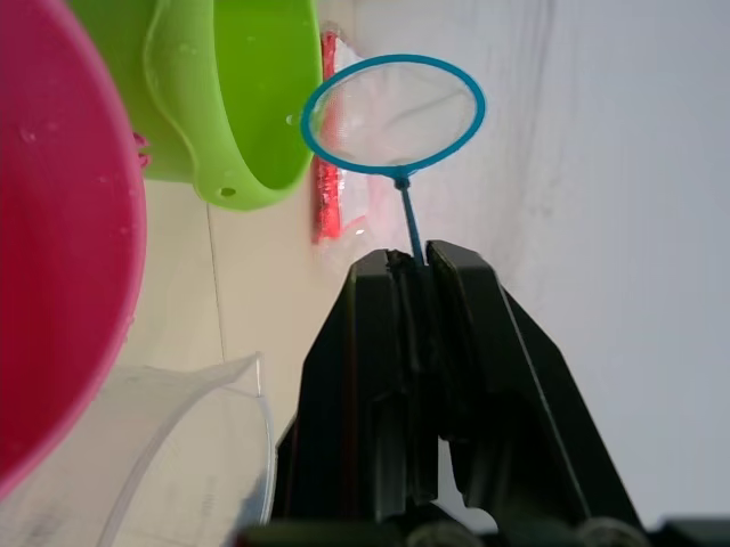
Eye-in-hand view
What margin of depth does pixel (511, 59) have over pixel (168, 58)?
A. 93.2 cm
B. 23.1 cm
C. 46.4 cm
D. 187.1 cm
C.
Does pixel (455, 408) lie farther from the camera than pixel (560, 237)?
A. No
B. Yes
A.
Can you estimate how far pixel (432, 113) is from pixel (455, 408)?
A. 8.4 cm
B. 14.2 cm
B.
